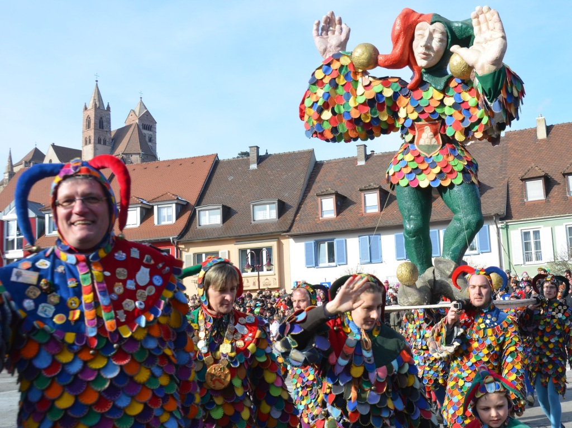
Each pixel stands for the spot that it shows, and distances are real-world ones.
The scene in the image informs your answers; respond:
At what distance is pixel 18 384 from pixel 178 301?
0.67 meters

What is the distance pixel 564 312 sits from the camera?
8297 mm

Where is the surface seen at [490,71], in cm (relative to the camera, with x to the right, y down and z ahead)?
(161, -112, 553)

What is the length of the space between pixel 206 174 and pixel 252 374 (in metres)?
31.6

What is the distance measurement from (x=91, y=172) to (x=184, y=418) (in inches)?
41.5

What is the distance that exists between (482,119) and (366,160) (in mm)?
26588

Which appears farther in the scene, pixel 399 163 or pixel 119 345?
pixel 399 163

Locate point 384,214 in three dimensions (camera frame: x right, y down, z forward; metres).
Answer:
(4.09, 0.02, 29.09)

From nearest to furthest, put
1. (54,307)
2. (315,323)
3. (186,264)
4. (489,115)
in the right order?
(54,307) → (315,323) → (489,115) → (186,264)

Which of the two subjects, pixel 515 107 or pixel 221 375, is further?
pixel 515 107

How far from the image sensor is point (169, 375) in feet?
9.00

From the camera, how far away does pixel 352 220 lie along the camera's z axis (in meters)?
29.8

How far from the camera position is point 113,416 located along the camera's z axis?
254 centimetres

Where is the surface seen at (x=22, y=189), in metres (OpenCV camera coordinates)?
(-1.01, -0.09, 2.68)

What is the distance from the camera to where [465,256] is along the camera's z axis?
26141 millimetres

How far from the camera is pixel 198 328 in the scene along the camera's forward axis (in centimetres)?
401

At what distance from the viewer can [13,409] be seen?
923cm

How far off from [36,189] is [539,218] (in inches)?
1047

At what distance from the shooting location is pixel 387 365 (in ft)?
11.5

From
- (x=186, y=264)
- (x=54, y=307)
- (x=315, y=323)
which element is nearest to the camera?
(x=54, y=307)

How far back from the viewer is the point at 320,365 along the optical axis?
3.52m

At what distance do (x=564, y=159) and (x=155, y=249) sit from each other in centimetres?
2781

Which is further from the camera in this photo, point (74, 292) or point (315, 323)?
point (315, 323)
